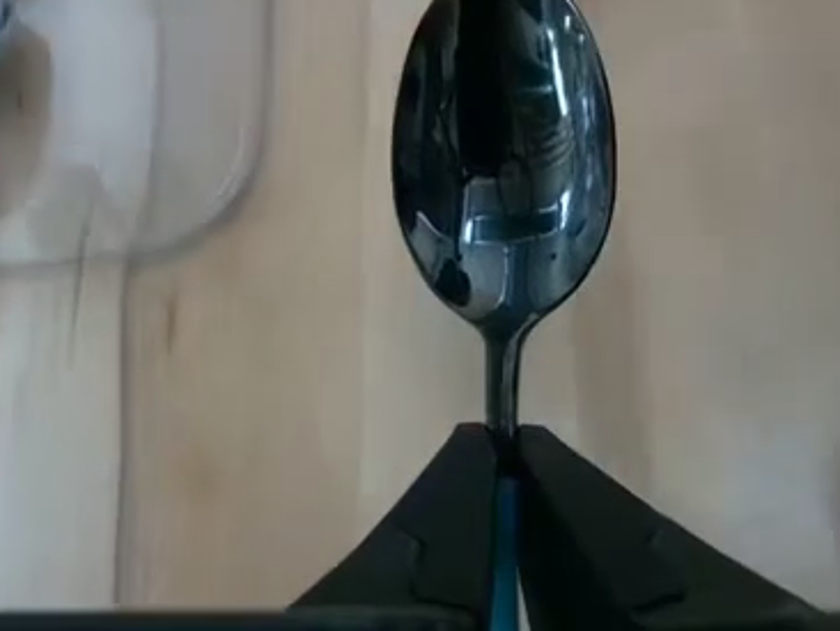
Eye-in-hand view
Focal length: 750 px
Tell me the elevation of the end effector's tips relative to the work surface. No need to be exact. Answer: 0.04 meters.
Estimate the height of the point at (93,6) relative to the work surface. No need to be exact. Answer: 0.00 meters.
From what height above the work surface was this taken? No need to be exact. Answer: 0.15 meters.
